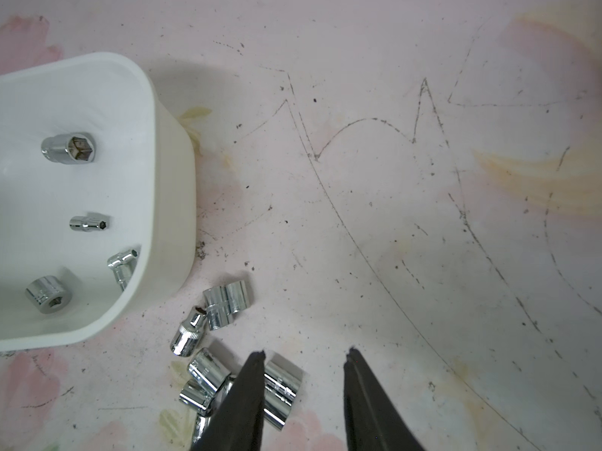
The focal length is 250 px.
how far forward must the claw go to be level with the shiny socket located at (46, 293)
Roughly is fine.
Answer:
About 0.08 m along the axis.
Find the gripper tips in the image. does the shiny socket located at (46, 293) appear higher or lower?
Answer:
In the image, the shiny socket located at (46, 293) appears higher than the gripper tips.
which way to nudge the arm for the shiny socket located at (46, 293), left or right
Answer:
Left!
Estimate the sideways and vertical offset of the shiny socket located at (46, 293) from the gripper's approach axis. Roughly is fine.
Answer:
You'd move 0.19 m to the left and 0.04 m down.
